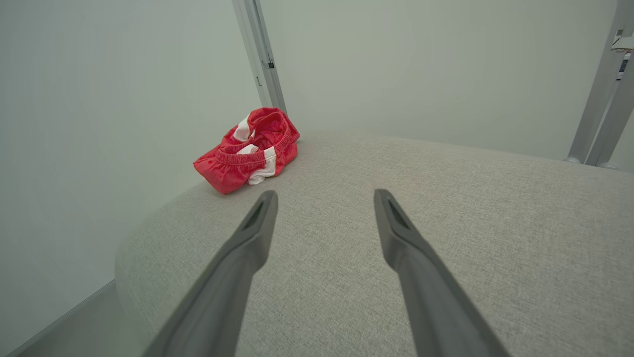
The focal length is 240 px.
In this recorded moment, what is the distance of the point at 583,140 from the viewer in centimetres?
50.7

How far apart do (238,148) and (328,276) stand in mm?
291

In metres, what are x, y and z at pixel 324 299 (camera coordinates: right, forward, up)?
(0.007, 0.222, -0.112)

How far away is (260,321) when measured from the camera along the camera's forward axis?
0.22 m

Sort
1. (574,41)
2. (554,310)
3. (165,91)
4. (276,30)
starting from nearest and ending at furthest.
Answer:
(554,310)
(574,41)
(165,91)
(276,30)

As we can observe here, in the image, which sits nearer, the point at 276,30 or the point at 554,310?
the point at 554,310

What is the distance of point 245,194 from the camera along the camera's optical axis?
0.40m

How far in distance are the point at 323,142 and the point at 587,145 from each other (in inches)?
22.69

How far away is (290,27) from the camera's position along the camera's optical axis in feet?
2.83

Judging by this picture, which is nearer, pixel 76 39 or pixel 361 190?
pixel 361 190

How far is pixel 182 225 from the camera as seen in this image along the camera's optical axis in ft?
1.23

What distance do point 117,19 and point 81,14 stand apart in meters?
0.07

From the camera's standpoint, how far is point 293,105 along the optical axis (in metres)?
1.05

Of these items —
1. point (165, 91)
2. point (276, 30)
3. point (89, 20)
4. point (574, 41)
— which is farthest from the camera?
point (276, 30)

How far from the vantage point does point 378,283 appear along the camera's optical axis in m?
0.22

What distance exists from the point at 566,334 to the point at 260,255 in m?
0.22

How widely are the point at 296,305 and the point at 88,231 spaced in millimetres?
710

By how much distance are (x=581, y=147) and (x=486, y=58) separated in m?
0.29

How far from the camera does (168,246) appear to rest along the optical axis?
0.34 metres

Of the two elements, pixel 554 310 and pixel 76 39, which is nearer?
pixel 554 310

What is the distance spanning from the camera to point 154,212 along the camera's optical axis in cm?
44.3

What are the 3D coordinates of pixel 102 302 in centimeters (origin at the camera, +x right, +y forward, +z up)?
(-58.3, 63.9, -34.1)

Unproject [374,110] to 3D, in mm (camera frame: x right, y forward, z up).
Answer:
(192, 813, 221)
